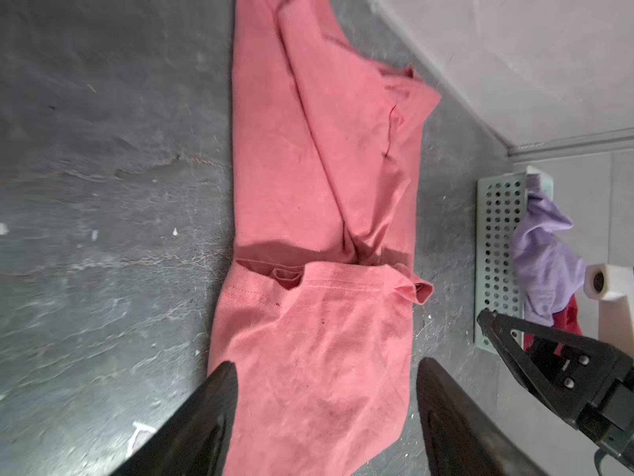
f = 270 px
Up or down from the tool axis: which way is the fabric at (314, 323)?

Down.

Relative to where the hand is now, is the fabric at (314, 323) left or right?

Left.

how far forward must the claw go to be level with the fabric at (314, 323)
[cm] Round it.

~12 cm.

